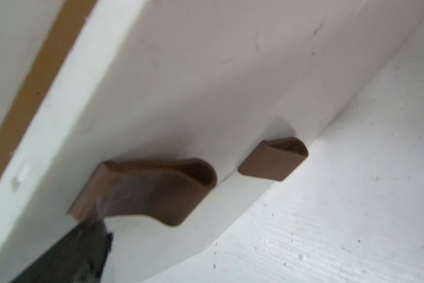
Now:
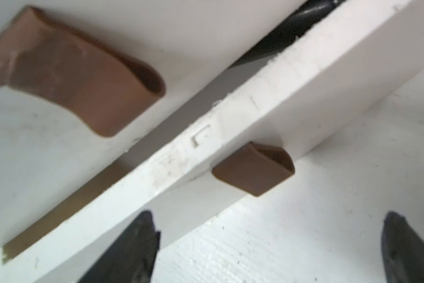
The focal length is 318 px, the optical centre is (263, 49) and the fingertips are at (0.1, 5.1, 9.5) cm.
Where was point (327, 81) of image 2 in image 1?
[324, 81]
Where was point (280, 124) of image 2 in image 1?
[289, 117]
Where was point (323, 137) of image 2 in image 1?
[331, 118]
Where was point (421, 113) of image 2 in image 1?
[421, 79]
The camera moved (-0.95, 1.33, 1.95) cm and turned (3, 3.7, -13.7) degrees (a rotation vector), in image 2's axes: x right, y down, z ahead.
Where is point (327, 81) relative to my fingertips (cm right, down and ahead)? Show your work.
In image 1: (324, 81)
Lens distortion: small
Corrected for the turn = (324, 81) rotated by (-3, -3.7, 13.7) degrees = (292, 109)
Shift in x = 292 - 327 = -35 px
Pixels from centre = 292 - 263 = 29 px
Depth = (focal length * move right - pixels from centre * move ahead) / shift = (318 * (-0.95) - 29 * 1.95) / (-35) = (-302.1 - 56.55) / (-35) = -358.65 / (-35) = 10.2 cm
Right of the camera = (x - centre x) * depth / focal length = (327 - 263) * 10.2 / 318 = 2.1 cm
Down from the camera = (y - centre y) * depth / focal length = (81 - 49) * 10.2 / 318 = 1.0 cm
Offset = (right, down, depth) - fingertips = (2.1, 1.0, 10.2) - (0.1, 5.1, 9.5) = (2.0, -4.1, 0.7) cm
Between the fingers? no
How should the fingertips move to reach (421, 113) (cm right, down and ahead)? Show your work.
In image 1: (421, 79)
Lens distortion: small
Corrected for the turn = (421, 79) rotated by (-3, -3.7, 13.7) degrees = (384, 128)
Shift in x = 384 - 421 = -37 px
Pixels from centre = 384 - 263 = 121 px
Depth = (focal length * move right - pixels from centre * move ahead) / shift = (318 * (-0.95) - 121 * 1.95) / (-37) = (-302.1 - 235.95) / (-37) = -538.05 / (-37) = 14.5 cm
Right of the camera ≈ 7.2 cm
Down from the camera ≈ 2.7 cm
Offset = (right, down, depth) - fingertips = (7.2, 2.7, 14.5) - (0.1, 5.1, 9.5) = (7.1, -2.4, 5.0) cm
Between the fingers? no
